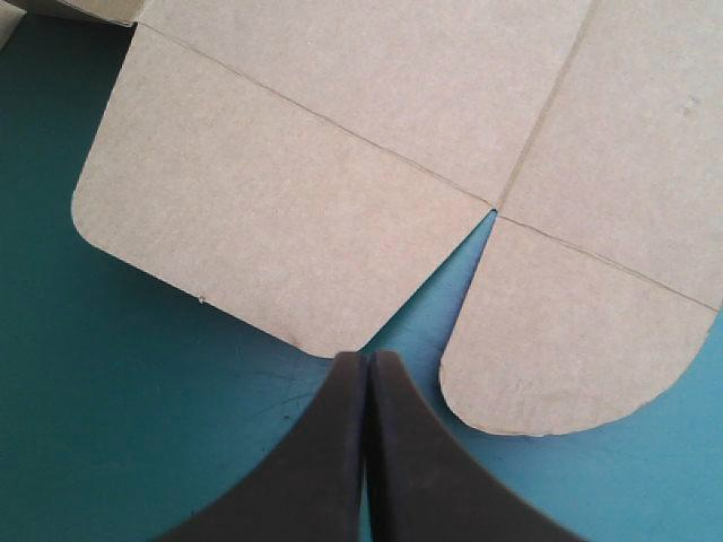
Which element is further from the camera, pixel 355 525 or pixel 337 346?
pixel 337 346

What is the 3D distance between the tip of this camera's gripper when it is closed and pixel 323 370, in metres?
0.12

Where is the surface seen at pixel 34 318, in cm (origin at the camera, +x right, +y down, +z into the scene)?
(-14.9, 3.4, 25.8)

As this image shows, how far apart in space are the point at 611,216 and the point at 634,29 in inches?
3.68

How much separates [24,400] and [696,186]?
310 mm

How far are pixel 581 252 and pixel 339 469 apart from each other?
196mm

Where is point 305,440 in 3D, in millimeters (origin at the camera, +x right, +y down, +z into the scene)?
(-8, 29, 83)

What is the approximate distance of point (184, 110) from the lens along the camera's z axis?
25.3 centimetres

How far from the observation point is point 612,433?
0.23 meters

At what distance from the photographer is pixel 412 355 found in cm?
23.9

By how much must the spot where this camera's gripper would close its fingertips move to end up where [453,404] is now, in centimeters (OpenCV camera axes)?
(3.7, 3.4, 10.7)

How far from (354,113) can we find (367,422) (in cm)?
18.3

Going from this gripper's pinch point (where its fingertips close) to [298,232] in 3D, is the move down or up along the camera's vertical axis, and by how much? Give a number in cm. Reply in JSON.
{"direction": "up", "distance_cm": 3.8}

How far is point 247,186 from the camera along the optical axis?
0.25m

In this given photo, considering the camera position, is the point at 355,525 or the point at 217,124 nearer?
the point at 355,525

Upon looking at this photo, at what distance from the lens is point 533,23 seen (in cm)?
27.1

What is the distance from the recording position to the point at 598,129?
0.839 feet

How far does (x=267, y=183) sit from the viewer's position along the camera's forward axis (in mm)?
247

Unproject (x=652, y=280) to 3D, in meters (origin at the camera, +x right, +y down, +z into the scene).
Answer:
(0.123, 0.015, 0.238)

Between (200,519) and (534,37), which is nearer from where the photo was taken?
(200,519)

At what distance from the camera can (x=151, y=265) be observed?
23.6 cm

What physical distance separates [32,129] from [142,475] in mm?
176

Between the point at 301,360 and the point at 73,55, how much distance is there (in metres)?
0.20

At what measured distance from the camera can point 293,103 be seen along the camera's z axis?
0.26m

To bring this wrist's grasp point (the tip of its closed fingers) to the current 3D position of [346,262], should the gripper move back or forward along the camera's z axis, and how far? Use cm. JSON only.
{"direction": "forward", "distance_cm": 11.8}
